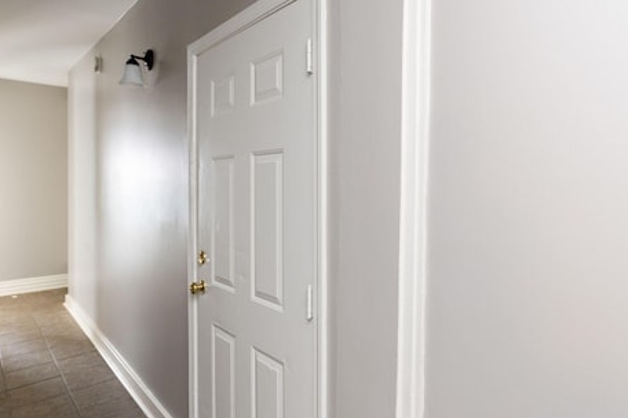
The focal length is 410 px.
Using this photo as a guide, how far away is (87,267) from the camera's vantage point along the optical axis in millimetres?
3957

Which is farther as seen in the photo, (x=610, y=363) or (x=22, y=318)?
(x=22, y=318)

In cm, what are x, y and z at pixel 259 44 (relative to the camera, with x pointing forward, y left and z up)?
(150, 19, 60)

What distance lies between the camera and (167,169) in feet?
7.68

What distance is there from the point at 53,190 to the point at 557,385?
19.1 ft

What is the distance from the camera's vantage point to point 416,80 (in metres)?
0.93

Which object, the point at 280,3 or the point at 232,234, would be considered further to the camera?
the point at 232,234

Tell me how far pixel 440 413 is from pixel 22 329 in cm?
427

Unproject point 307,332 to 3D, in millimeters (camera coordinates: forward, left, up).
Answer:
(1348, 13, -386)

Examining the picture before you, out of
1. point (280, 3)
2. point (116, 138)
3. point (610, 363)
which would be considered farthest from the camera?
point (116, 138)

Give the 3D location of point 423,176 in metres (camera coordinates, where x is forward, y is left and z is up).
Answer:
(0.94, -0.26, 0.08)

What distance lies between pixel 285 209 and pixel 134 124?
186cm

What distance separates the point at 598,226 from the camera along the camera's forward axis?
0.66 metres

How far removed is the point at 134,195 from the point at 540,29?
2694 mm

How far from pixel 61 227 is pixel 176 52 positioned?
412cm

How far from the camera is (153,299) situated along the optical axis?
2589 mm

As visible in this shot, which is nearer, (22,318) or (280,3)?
(280,3)

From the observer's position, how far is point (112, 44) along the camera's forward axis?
318 centimetres

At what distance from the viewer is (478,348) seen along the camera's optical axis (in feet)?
2.80

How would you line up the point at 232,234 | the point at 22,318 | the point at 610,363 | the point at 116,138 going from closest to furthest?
the point at 610,363 < the point at 232,234 < the point at 116,138 < the point at 22,318

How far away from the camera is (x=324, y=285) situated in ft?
4.16

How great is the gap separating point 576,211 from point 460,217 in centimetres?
23

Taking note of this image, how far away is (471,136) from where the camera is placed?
837mm
